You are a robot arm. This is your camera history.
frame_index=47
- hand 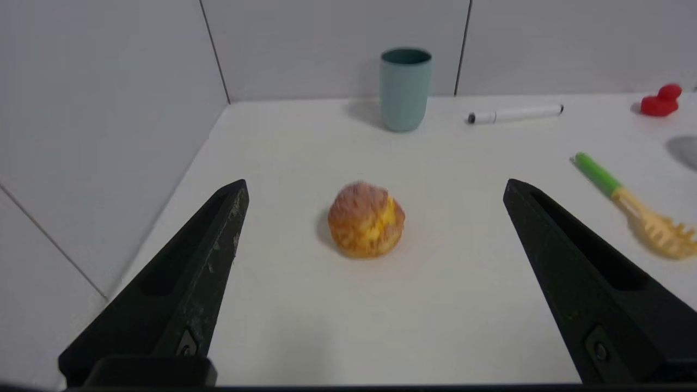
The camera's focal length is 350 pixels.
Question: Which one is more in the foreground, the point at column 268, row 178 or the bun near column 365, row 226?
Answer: That would be the bun near column 365, row 226.

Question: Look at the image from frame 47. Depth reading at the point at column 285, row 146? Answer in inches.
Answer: Around 20.4 inches.

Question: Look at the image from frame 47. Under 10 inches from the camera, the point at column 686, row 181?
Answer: no

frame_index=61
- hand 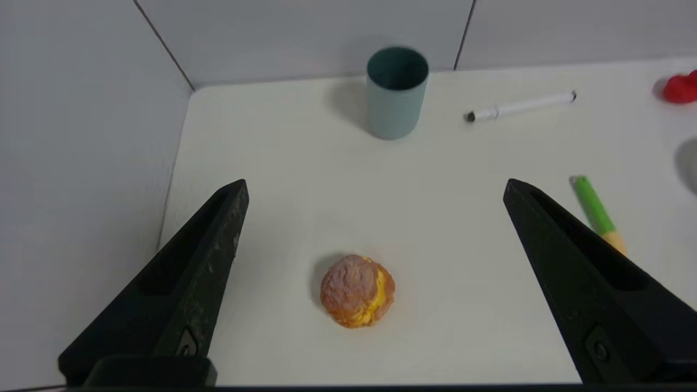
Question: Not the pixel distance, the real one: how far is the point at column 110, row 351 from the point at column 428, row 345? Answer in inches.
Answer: Around 14.3 inches, point to point.

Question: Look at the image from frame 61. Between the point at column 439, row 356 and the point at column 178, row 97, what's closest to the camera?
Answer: It's the point at column 439, row 356.

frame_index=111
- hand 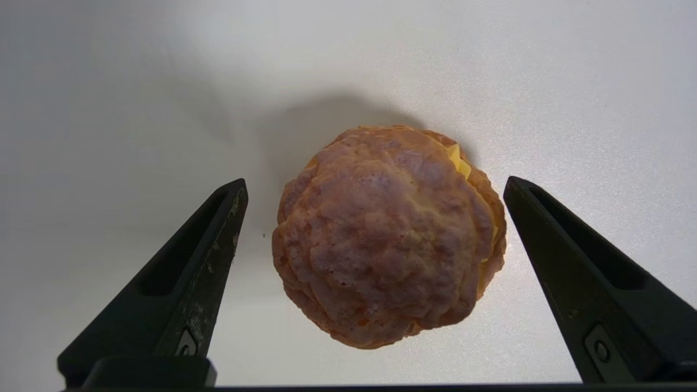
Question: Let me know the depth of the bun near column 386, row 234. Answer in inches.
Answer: The depth is 3.5 inches.

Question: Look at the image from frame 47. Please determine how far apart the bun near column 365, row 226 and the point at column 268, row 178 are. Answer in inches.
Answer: About 7.3 inches apart.

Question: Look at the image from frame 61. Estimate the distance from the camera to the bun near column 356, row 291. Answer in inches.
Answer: Its depth is about 13.6 inches.

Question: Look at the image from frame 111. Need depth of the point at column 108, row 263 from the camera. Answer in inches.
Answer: That's 5.9 inches.

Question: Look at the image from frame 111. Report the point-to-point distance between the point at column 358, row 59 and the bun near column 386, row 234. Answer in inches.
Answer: That's roughly 3.1 inches.

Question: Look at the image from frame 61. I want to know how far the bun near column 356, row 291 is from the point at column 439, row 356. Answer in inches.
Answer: ~4.7 inches

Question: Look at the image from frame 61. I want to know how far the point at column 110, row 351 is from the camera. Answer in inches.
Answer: Approximately 2.4 inches.

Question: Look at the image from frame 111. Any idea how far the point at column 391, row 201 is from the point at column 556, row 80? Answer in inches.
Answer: It's about 3.9 inches.

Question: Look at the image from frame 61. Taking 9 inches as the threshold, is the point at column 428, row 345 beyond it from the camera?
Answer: yes

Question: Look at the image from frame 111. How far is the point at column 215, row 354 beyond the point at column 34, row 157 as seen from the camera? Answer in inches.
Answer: My estimate is 1.0 inches.

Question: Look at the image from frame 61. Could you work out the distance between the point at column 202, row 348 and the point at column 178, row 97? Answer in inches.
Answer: approx 20.0 inches

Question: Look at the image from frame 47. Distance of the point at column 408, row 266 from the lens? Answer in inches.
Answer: Somewhere near 13.8 inches.

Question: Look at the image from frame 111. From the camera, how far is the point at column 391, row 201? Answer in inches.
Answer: Roughly 3.5 inches.

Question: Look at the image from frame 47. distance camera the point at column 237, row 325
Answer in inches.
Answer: The depth is 12.3 inches.

